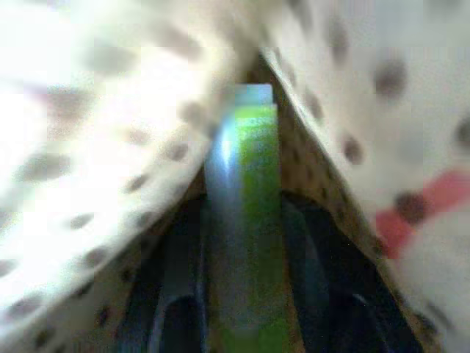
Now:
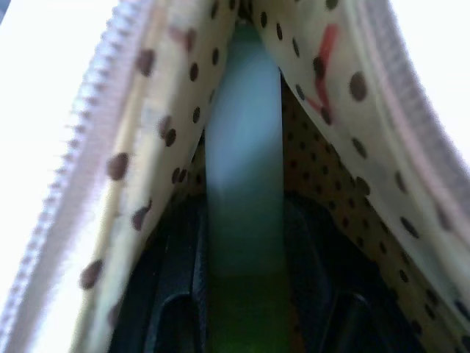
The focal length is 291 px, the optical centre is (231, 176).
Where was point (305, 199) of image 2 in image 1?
on the gripper
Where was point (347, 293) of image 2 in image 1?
on the gripper
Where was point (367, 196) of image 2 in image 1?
on the gripper
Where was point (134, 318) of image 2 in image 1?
on the gripper
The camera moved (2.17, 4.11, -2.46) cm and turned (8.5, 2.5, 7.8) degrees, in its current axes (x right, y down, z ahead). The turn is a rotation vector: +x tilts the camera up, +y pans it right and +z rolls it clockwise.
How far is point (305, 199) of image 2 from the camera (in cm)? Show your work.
In image 1: it moves with the camera, so can't triangulate
Estimated depth ≈ 8.3 cm
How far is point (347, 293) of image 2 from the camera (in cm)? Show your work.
In image 1: it moves with the camera, so can't triangulate
Estimated depth ≈ 5.9 cm
